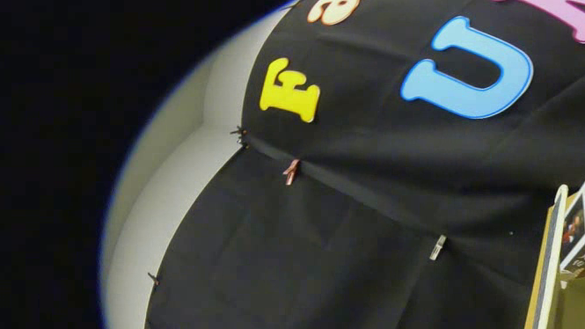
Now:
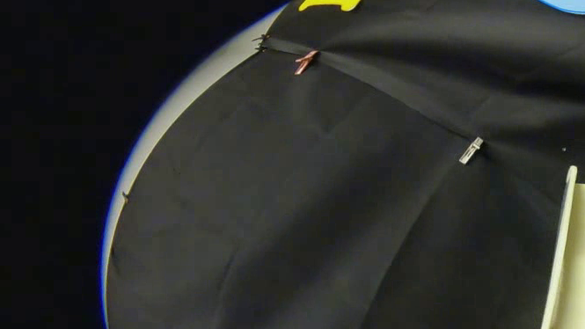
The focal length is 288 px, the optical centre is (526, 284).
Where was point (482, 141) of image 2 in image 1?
[445, 238]
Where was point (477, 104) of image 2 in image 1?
[434, 208]
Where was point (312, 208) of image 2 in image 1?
[328, 304]
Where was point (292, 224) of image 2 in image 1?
[315, 316]
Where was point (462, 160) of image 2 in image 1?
[432, 257]
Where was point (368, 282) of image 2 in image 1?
out of view
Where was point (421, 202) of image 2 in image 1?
[406, 293]
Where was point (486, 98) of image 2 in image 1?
[439, 205]
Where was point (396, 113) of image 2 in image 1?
[375, 223]
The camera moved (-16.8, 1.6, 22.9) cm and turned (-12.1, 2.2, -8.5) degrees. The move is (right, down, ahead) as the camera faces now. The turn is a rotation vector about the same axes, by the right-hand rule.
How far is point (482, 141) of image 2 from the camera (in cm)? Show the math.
Match in image 1: (445, 238)
Lens distortion: too large to triangulate
Estimated depth ≈ 74.6 cm
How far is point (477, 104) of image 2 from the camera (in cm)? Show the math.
Match in image 1: (434, 208)
Lens distortion: too large to triangulate
Estimated depth ≈ 63.4 cm
